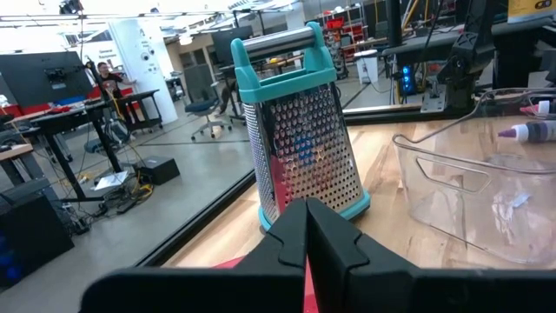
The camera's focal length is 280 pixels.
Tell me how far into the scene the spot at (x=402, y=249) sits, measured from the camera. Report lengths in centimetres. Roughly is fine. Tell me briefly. Maybe 31 cm.
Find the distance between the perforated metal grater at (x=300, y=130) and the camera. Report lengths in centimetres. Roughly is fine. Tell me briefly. 33 cm from the camera.
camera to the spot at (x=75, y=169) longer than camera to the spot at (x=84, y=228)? Yep.
